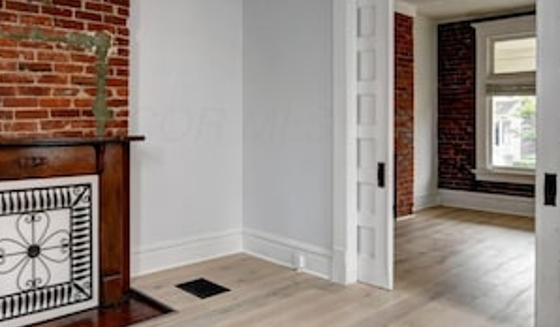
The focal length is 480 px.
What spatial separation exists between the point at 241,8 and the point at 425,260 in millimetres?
2978

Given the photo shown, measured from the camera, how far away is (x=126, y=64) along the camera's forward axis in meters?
3.41

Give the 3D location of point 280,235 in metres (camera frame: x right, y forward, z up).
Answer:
(-0.03, 4.52, -0.64)

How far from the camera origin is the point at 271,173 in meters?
4.56

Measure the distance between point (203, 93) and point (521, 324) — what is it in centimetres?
294

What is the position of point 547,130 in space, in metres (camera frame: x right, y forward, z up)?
(1.57, 3.14, 0.22)

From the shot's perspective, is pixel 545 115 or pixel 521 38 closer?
pixel 545 115

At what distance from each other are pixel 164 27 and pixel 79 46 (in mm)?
1047

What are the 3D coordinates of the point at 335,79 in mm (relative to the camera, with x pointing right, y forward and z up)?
(424, 3977, 694)

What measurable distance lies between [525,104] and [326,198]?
4564 millimetres

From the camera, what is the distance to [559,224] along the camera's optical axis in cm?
317

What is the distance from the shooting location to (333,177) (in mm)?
4075

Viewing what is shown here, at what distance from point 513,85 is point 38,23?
638 cm

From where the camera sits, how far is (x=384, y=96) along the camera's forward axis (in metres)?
3.87

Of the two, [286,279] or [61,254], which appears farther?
[286,279]

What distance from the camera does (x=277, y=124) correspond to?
14.7 feet

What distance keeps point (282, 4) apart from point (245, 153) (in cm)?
146

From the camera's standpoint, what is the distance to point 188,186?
4.32 meters

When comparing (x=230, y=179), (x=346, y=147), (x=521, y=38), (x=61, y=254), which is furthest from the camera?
(x=521, y=38)

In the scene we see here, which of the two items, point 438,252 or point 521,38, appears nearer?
point 438,252

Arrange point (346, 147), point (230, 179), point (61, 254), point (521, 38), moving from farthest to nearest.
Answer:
point (521, 38) → point (230, 179) → point (346, 147) → point (61, 254)

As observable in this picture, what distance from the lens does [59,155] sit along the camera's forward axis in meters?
2.99

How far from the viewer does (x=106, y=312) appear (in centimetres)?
321
